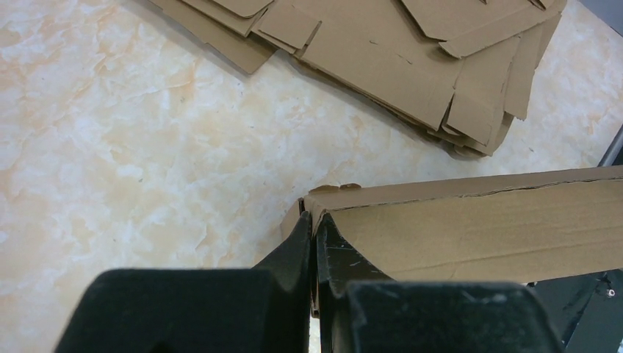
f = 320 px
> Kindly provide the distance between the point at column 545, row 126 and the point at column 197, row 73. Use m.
About 0.463 m apart.
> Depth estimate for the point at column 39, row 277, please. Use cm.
Approximately 29.4 cm.
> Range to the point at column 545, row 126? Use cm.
The camera is 43.3 cm from the point at column 545, row 126.
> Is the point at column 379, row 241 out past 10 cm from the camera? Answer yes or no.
Yes
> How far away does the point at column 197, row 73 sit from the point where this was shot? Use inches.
I'd estimate 14.6 in.
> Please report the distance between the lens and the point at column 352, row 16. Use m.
Approximately 0.393 m.
